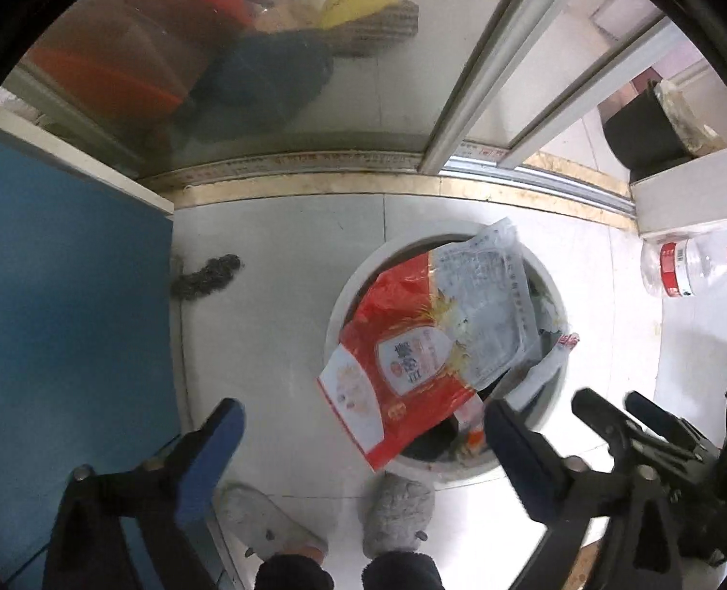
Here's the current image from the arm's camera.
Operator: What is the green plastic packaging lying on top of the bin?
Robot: The packaging on top of the bin is mostly red, not green, and looks like an empty food bag.
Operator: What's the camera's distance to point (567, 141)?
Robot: 56.4 centimeters.
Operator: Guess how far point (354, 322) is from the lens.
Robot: 26.5 centimeters.
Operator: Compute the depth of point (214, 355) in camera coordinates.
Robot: 50.2 centimeters.
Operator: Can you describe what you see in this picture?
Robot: Looking down, you see a round bin filled with rubbish on a pale tiled floor beside a sliding glass door, with someone's feet in grey slippers below and dark gripper parts at the edges.
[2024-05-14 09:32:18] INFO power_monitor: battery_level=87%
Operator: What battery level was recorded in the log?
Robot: 87%
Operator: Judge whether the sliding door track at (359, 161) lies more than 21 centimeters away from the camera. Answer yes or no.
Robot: Yes.
